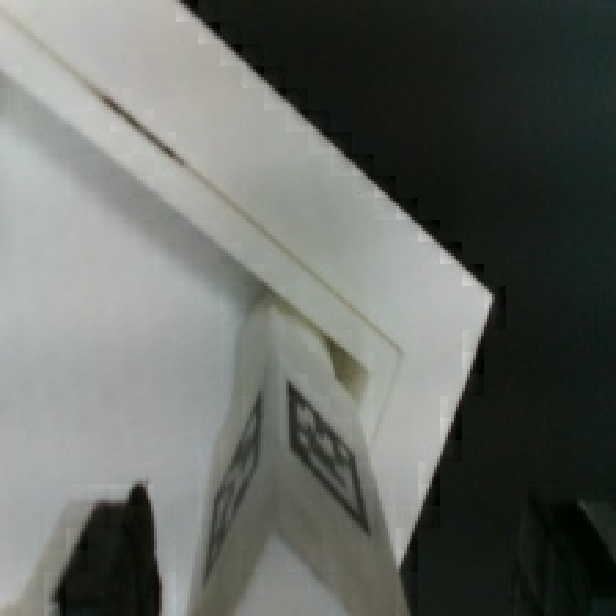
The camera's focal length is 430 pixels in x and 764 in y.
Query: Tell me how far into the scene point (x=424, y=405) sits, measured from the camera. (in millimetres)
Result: 132 millimetres.
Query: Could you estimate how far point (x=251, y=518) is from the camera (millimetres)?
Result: 73 millimetres.
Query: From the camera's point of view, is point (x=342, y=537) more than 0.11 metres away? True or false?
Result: False.
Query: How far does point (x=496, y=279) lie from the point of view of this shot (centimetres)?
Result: 15.7 centimetres.
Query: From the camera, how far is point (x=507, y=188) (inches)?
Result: 6.0 inches.
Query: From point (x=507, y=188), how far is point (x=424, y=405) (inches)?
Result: 2.2 inches.
